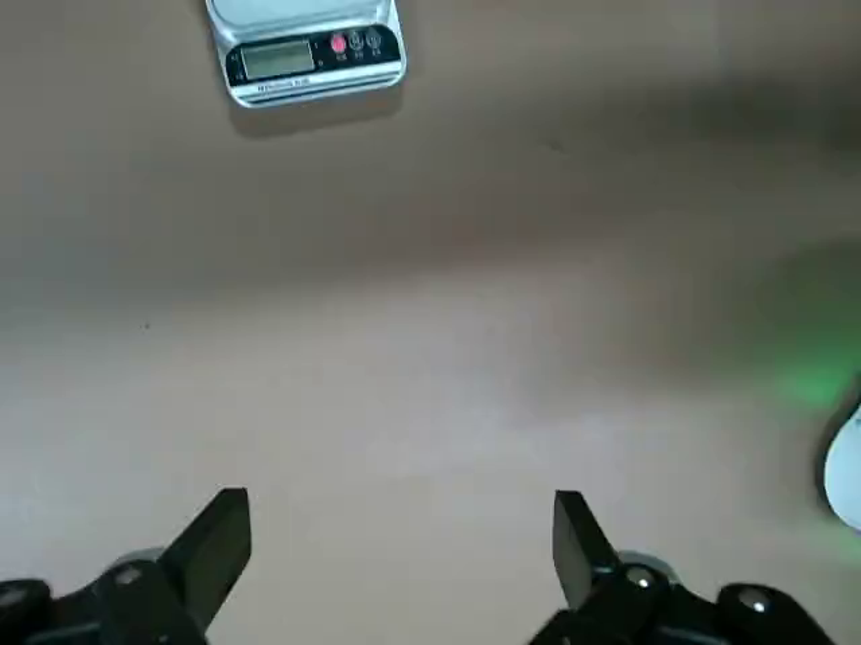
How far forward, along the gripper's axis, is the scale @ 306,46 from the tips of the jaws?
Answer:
29.5 cm.
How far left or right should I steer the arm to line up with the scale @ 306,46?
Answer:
9.9 cm to the left.
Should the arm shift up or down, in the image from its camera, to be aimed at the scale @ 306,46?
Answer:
Up.
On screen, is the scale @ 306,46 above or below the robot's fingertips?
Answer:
Above.
